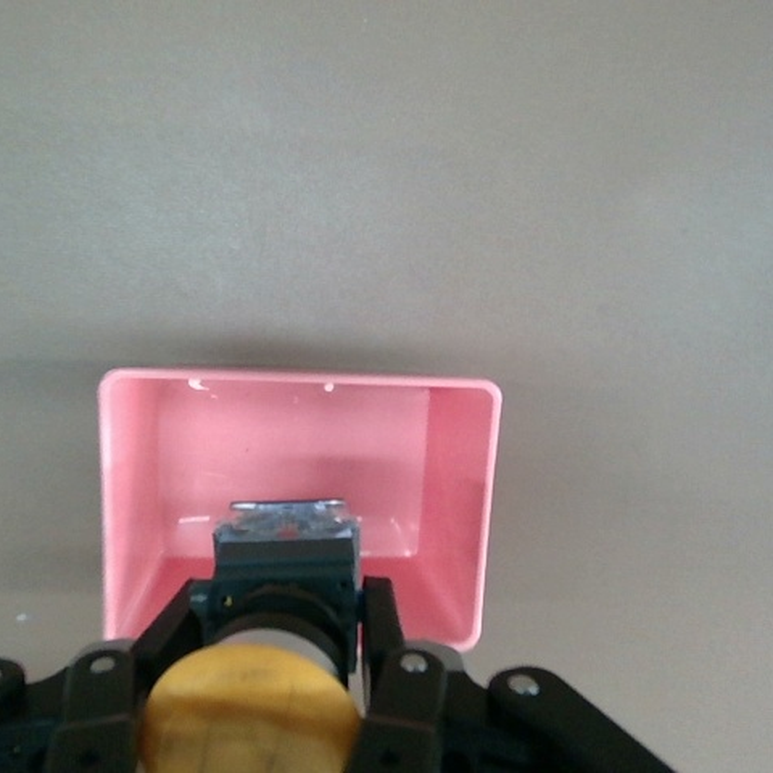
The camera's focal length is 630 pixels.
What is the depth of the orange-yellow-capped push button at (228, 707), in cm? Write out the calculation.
Physical size ~ 3.6 cm
Edge pixels: (144, 707), (356, 707)
Apparent size = 356 - 144 = 212 px
Depth = focal length * physical size / apparent size = 630 * 3.6 / 212 = 10.7 cm
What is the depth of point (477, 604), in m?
0.248
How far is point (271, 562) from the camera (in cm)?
14.4
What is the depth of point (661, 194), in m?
0.298
